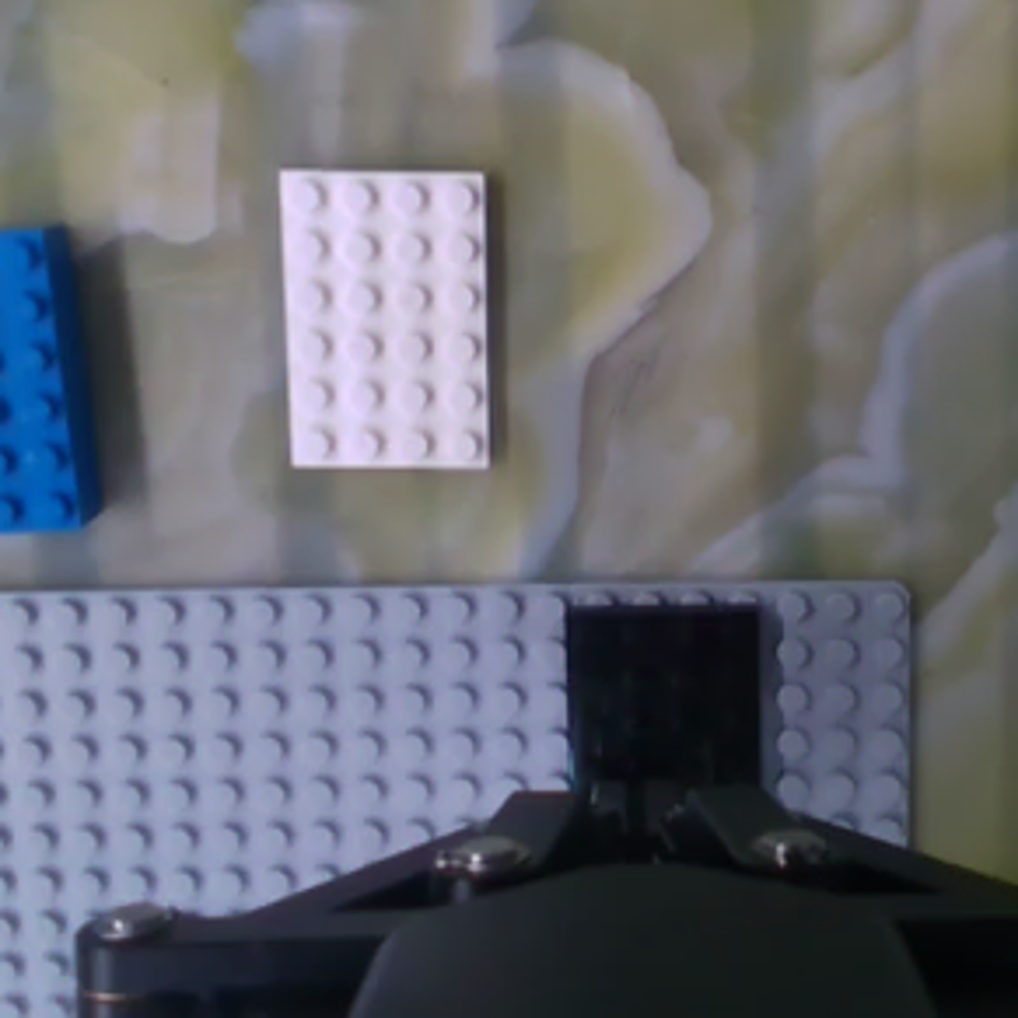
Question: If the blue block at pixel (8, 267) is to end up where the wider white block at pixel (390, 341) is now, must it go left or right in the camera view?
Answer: Right.

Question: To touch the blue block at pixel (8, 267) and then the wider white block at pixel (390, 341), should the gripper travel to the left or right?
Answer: Right.

